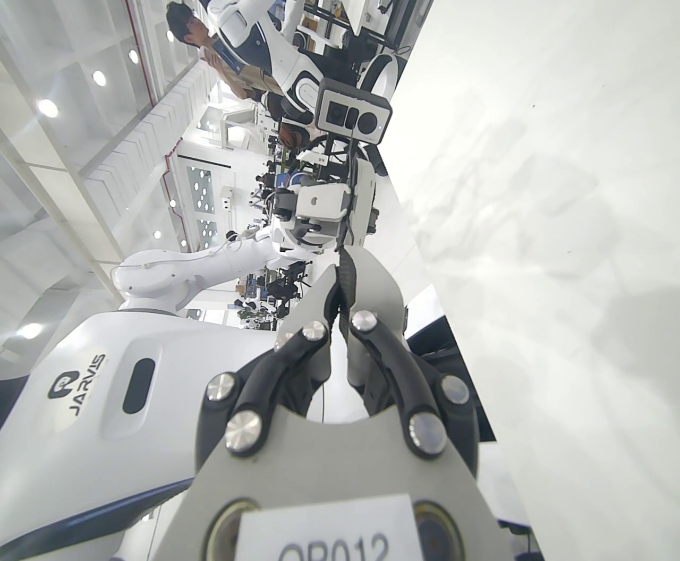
Comparing the spot at (262,506) with the spot at (205,307), the nearer to the camera is the spot at (262,506).
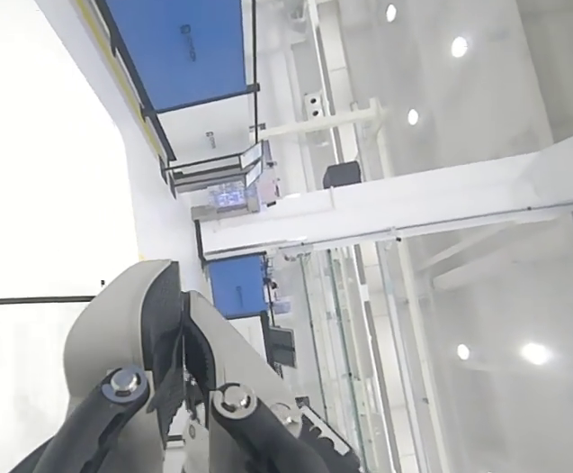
Comparing the spot at (568,88) with the spot at (224,106), the nearer to the camera is the spot at (568,88).
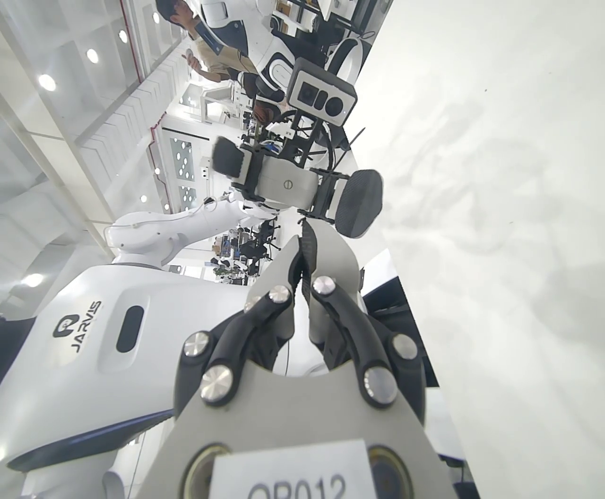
Comparing the spot at (433,57) with the spot at (221,375), the nearer to the camera is the spot at (221,375).
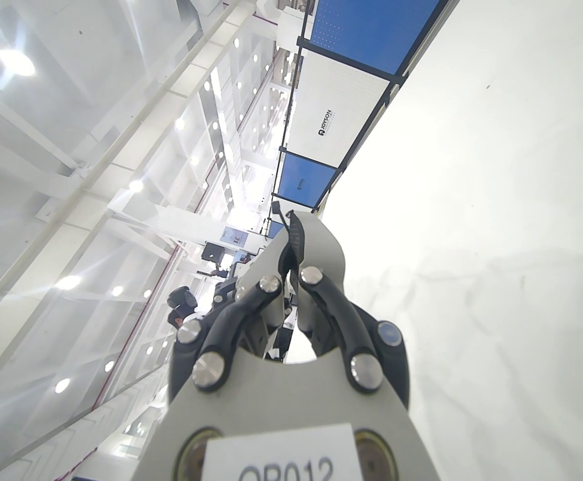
Comparing the spot at (117,350) with the spot at (111,233), the nearer to the camera is the spot at (111,233).
